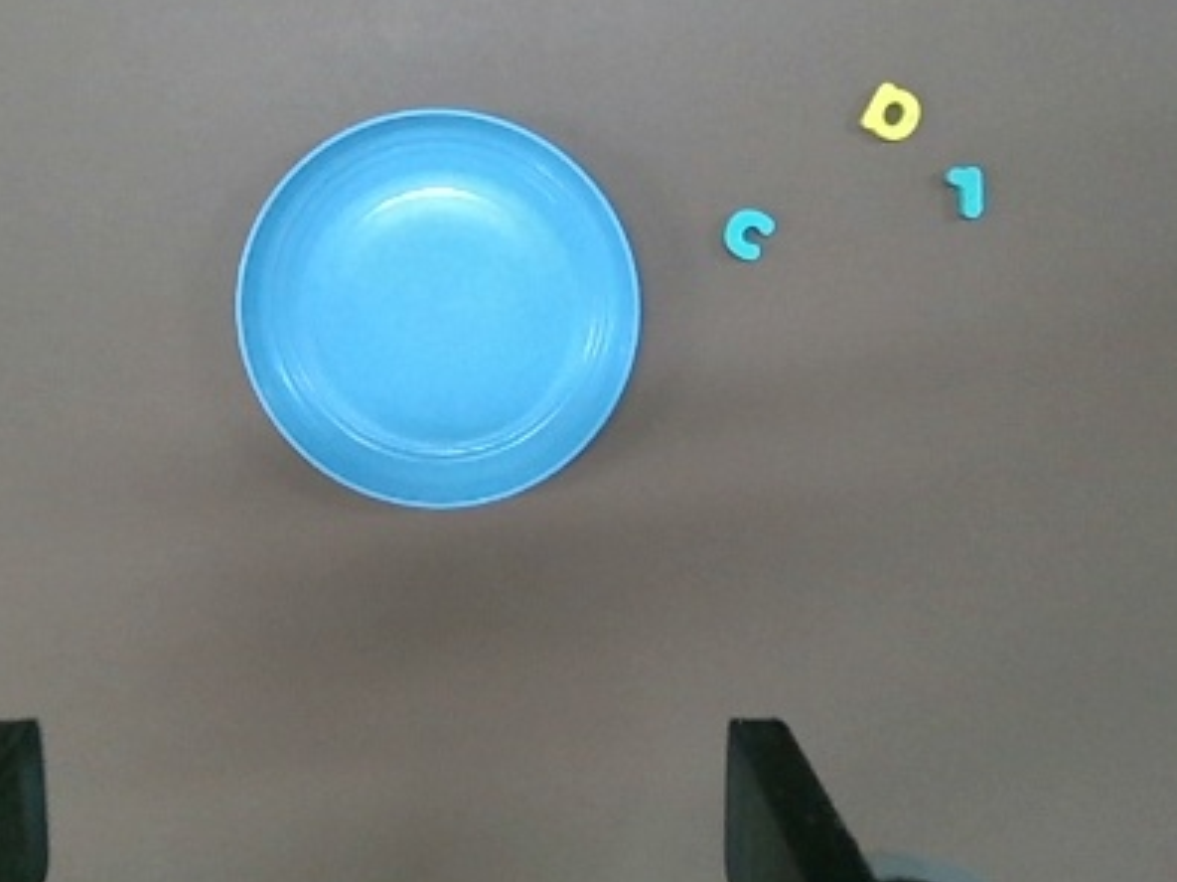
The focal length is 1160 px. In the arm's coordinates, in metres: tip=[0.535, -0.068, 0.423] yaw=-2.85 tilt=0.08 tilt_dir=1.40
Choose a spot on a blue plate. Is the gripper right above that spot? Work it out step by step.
Blue plate: pixel (439, 308)
Where the gripper would land: (472, 295)
Offset right in the image ≈ -0.017 m
Offset up in the image ≈ -0.007 m
Image right, in the arm's axes = (cos(yaw), sin(yaw)) = (cos(-2.85), sin(-2.85)) = (-0.958, -0.287)
Image up, in the arm's axes = (-sin(yaw), cos(yaw)) = (0.287, -0.958)
Move = offset right · image right + offset up · image up = -0.017 · (-0.958, -0.287) + (-0.007) · (0.287, -0.958) = (0.014, 0.012) m
Goal = tip + move = (0.535, -0.068) + (0.014, 0.012) = (0.549, -0.056) m
Length of the move = √(0.014² + 0.012²) = 0.018 m
Lined up (within 0.02 m)? 0.018 < 0.02, so yes
